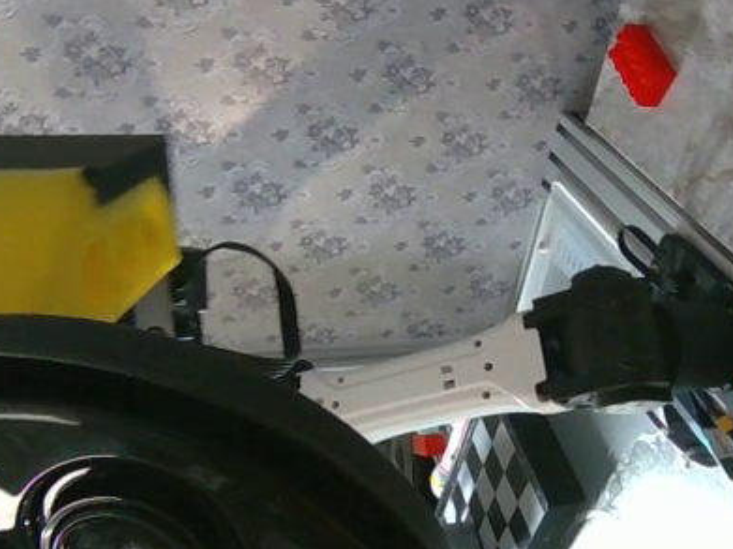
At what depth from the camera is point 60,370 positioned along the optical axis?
0.069 meters

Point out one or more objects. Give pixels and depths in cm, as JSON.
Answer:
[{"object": "black lid", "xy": [105, 510], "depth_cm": 9.1}]

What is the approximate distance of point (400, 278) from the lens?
2.604ft

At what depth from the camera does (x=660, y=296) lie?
0.546m

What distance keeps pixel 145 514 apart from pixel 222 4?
0.580 meters

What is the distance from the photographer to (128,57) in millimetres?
618

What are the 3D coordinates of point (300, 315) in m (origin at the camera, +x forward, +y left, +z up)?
(0.795, 0.069, -0.045)

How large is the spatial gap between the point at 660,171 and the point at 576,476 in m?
0.309

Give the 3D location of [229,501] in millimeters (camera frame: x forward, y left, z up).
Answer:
(86, 16, -27)

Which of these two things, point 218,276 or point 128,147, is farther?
point 218,276

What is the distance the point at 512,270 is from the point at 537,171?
12.1cm

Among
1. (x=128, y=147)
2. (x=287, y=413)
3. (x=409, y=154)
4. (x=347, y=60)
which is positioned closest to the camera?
(x=287, y=413)

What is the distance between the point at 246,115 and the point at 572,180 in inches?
12.24

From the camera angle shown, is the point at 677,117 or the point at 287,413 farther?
the point at 677,117

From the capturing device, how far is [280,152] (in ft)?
2.258

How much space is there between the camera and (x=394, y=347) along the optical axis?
845 mm

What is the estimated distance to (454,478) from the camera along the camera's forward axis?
2.918 feet

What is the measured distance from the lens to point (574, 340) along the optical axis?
439 mm
